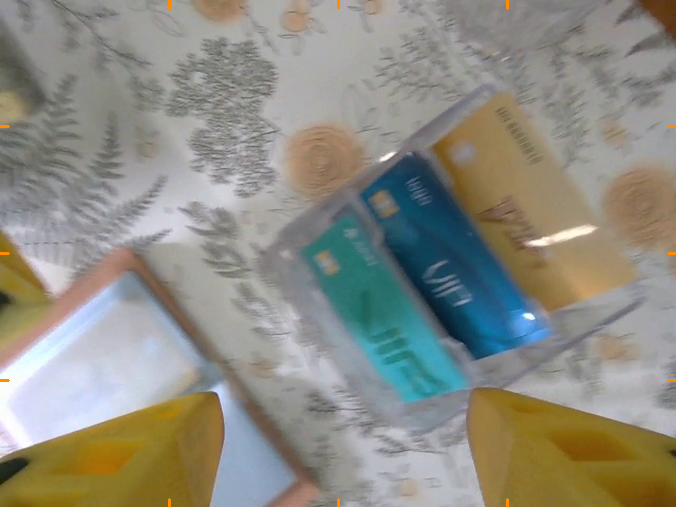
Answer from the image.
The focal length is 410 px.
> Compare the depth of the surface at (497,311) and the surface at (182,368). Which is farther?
The surface at (182,368).
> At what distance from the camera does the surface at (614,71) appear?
22cm.
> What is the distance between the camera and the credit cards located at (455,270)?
17cm.
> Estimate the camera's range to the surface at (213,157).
22cm.
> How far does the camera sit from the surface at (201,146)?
22cm.
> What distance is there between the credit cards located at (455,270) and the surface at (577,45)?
15cm.
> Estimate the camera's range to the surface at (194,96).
22cm.
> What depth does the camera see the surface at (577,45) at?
22cm.
